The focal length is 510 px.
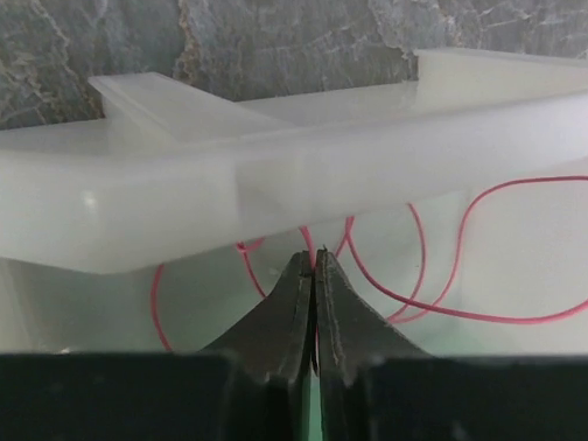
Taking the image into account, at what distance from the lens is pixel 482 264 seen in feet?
0.597

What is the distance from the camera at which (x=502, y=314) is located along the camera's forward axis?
0.581 feet

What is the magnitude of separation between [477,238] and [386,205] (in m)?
0.124

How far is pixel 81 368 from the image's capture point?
35 mm

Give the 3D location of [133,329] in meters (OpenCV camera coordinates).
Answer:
(-0.042, 0.029, 0.137)

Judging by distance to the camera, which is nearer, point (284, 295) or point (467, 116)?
point (467, 116)

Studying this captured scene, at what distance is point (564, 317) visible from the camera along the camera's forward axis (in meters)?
0.153

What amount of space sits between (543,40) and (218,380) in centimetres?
18.9

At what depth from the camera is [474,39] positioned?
16.2cm

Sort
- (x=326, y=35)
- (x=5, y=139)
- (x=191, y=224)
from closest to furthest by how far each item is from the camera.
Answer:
(x=191, y=224) < (x=5, y=139) < (x=326, y=35)

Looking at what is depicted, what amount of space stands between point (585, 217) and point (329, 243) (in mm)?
75

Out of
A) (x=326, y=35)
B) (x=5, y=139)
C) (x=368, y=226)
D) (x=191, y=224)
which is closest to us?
(x=191, y=224)

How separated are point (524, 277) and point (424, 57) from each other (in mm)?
79

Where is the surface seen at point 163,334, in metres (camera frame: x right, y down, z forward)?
(-0.036, 0.031, 0.142)

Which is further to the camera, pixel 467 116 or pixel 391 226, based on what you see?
pixel 391 226

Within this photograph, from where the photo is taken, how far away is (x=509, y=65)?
126 mm

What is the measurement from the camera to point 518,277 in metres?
0.167

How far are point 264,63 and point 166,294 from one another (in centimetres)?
6.7

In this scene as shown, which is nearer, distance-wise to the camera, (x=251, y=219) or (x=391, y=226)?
(x=251, y=219)

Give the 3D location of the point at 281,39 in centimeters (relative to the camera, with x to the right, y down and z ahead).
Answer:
(-0.3, -4.7, 13.0)

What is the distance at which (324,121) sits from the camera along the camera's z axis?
12.3 cm

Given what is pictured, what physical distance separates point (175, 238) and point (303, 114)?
75 mm

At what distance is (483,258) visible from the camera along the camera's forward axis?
18.1 centimetres
